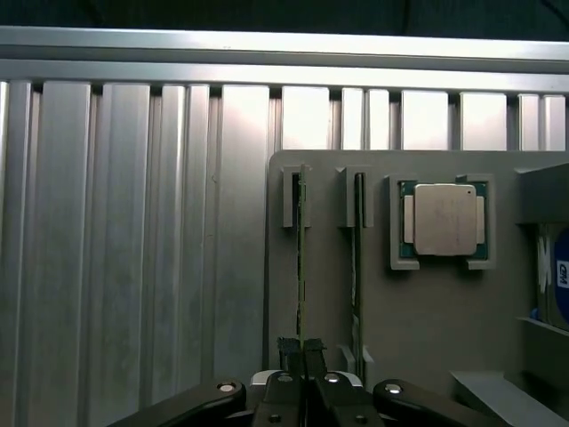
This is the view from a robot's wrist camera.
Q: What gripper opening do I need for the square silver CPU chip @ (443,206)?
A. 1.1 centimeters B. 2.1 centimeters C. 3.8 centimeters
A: C. 3.8 centimeters
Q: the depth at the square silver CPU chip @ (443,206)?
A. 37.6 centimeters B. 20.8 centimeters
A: B. 20.8 centimeters
